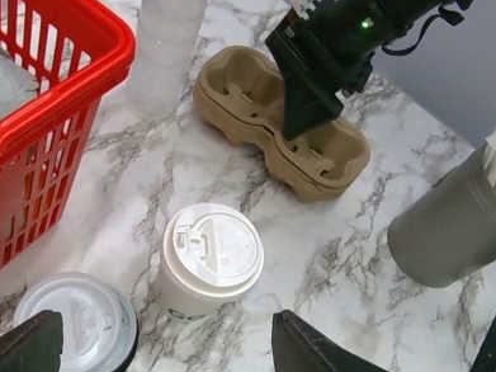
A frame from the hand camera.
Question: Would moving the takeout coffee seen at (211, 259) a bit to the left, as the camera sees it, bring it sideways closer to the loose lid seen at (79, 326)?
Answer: yes

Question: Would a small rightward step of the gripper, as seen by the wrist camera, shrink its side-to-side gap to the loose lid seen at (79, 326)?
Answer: no

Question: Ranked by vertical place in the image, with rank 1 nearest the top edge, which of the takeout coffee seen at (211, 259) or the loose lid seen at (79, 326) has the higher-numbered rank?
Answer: the loose lid

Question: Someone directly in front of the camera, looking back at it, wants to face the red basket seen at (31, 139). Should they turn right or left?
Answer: right

